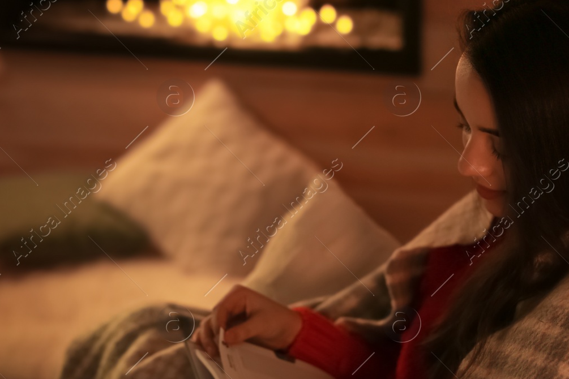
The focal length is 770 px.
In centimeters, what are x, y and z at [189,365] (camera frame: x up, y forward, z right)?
(-22, 98, -12)

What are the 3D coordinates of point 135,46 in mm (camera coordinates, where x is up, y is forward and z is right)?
(332, 1798, -347)

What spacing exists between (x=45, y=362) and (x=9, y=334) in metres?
0.12

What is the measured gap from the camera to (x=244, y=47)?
5.68 ft

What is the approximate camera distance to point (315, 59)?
1665 mm

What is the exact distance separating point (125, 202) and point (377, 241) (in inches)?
25.8

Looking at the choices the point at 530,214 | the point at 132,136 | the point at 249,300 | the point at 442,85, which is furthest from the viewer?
the point at 132,136

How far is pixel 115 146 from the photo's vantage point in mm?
1940

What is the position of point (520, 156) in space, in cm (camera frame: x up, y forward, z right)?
(3, 70, 22)

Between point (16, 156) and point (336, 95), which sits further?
point (16, 156)

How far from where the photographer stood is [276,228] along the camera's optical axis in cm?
160

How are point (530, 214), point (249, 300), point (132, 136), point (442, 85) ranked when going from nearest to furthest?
point (530, 214) < point (249, 300) < point (442, 85) < point (132, 136)

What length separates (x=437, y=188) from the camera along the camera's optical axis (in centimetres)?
168

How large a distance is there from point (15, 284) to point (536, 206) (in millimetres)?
1271

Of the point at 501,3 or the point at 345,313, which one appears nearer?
the point at 501,3

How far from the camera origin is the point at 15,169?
2.06 meters

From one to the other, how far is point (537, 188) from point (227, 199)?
3.26 feet

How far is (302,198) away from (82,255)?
517mm

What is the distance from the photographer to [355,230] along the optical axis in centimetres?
133

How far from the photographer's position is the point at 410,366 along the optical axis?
2.89ft

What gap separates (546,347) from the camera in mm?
695

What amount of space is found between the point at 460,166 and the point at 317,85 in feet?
3.26

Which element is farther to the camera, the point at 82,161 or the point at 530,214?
the point at 82,161
